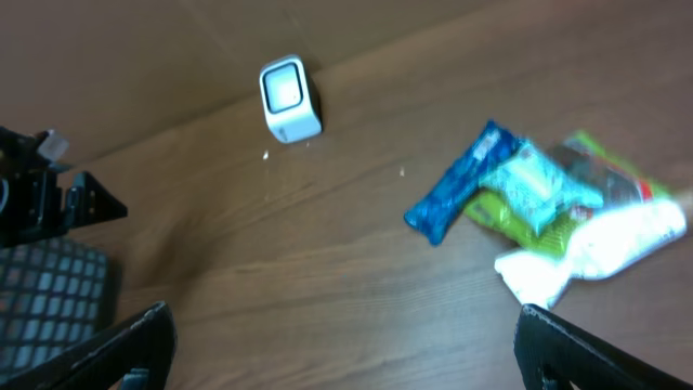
- closer to viewer the point at (416, 206) vs the point at (412, 36): The point at (416, 206).
- the point at (526, 259) depth: 40.5 cm.
- deeper of the point at (667, 67) and the point at (563, 217): The point at (667, 67).
- the point at (148, 285) vs the point at (331, 221) nearer: The point at (331, 221).
